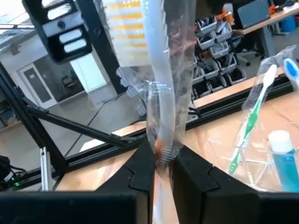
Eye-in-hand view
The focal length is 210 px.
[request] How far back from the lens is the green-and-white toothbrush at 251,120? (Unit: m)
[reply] 0.316
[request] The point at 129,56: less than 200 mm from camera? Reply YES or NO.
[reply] YES
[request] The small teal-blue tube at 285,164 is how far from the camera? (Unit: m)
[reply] 0.260
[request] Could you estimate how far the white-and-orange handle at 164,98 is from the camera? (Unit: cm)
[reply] 8.6
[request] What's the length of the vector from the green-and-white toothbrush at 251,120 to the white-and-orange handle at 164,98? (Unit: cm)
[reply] 27.1
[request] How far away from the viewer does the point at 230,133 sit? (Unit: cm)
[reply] 47.5
